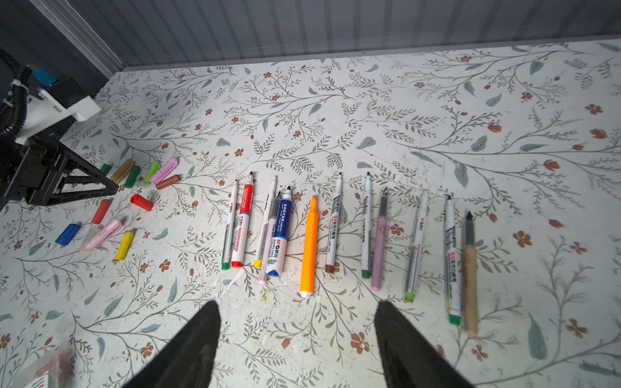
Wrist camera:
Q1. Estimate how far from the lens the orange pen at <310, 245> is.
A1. 11 in

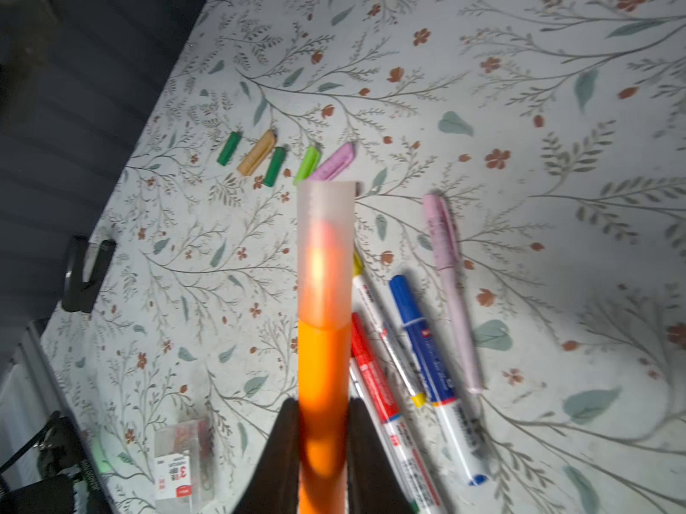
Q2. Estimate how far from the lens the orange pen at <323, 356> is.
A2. 3 in

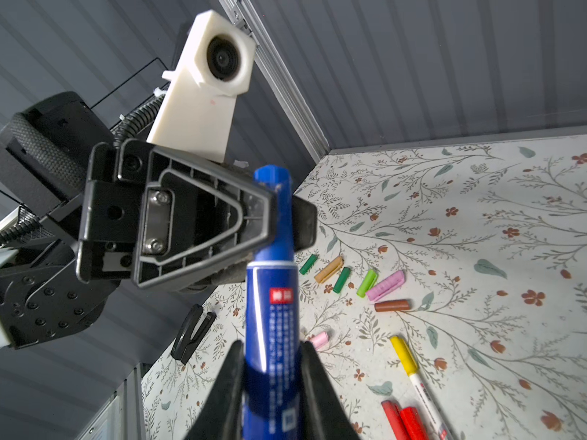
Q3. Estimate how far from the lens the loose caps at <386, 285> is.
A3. 14 in

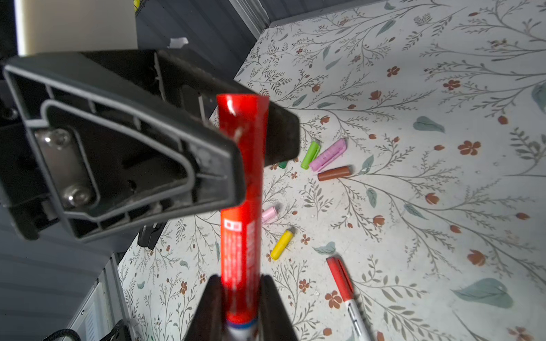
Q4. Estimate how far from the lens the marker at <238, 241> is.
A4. 3 in

